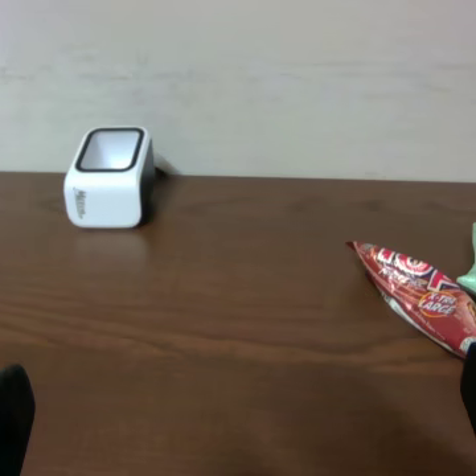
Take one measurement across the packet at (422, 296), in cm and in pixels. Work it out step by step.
True size ≈ 4.7 cm
Edge pixels: (405, 319), (441, 273)
Size in pixels = √((441 - 405)² + (319 - 273)²) = 58 px
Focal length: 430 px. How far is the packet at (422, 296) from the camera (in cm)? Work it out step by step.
Distance = focal length × true size / size in pixels = 430 × 4.7 / 58 = 34.8 cm
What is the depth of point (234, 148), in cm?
60.1
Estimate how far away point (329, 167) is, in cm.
59.5
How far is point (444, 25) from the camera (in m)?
0.489
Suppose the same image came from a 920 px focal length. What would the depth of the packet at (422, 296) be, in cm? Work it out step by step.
Distance = focal length × true size / size in pixels = 920 × 4.7 / 58 = 74.6 cm
